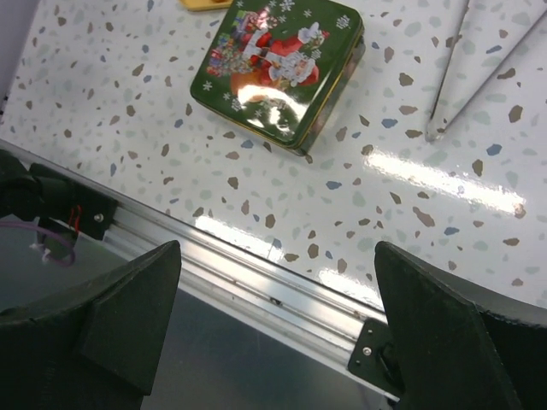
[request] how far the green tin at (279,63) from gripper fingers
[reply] Approx. 310 mm.
